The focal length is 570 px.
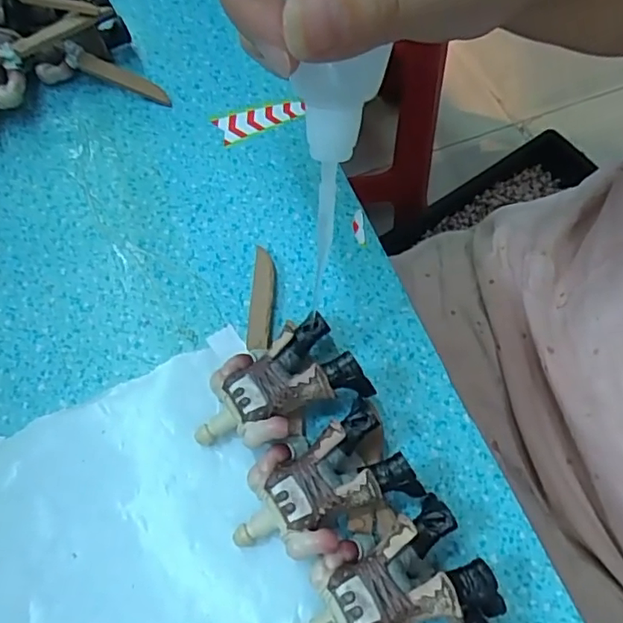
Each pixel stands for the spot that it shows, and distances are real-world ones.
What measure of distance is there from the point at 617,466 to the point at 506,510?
0.399 feet

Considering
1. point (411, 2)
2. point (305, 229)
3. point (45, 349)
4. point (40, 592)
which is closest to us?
point (411, 2)

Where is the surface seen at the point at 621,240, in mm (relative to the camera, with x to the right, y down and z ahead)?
(180, -41, 330)

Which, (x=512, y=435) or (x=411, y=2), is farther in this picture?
(x=512, y=435)

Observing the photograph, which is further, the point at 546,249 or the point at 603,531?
the point at 546,249

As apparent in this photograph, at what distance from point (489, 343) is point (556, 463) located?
0.260ft

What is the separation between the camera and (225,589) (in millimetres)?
182

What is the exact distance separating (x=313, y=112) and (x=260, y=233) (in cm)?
8.4

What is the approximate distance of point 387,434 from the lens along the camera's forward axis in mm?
206

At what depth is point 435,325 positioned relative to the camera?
371mm

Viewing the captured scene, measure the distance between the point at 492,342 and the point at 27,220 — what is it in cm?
26.9

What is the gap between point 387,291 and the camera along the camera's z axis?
232 millimetres

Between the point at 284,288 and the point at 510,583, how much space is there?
133 millimetres

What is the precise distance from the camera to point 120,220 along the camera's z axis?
0.786 feet

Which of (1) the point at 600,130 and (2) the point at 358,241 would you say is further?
(1) the point at 600,130

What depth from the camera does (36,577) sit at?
181 mm

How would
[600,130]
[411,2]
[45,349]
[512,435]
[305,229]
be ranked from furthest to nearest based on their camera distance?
[600,130]
[512,435]
[305,229]
[45,349]
[411,2]

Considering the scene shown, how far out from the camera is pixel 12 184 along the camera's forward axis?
0.249m

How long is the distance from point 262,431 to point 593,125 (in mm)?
1132

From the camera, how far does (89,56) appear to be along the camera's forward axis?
26.2cm

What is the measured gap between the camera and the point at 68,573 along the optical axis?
7.17 inches

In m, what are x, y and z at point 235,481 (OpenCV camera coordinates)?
(-0.026, 0.059, 0.196)

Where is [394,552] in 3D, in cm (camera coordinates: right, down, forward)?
(2.5, 7.2, 16.9)
